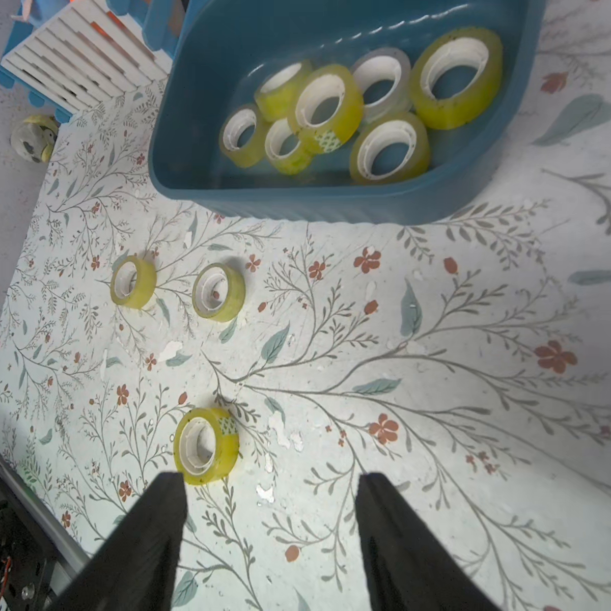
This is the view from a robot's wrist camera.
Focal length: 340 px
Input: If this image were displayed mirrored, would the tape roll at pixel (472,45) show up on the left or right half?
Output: Left.
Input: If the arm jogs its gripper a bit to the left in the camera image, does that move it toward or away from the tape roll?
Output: Away from.
